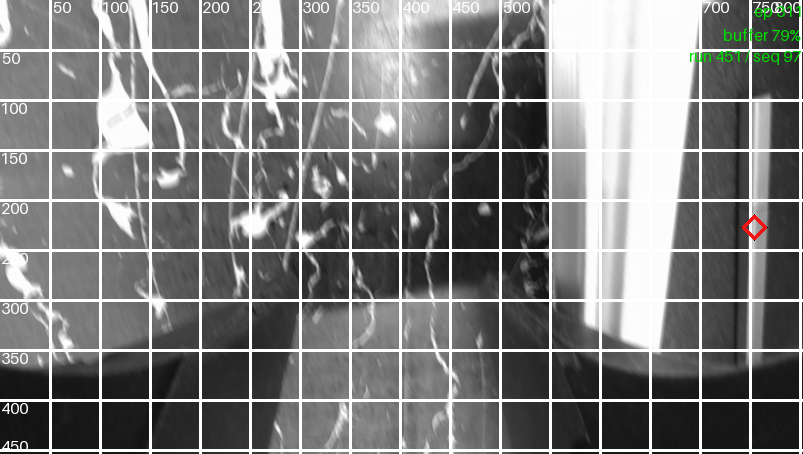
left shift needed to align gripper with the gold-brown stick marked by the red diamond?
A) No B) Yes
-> A
